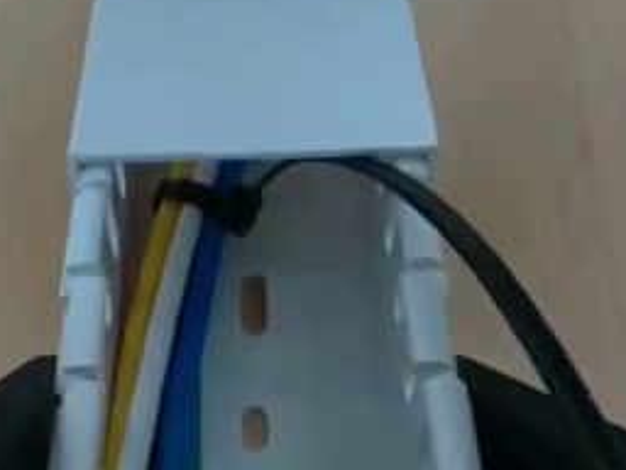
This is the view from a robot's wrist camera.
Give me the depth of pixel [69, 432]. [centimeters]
8.7 cm

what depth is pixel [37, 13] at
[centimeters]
20.7 cm

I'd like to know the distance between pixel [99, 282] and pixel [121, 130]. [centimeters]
2.3 cm

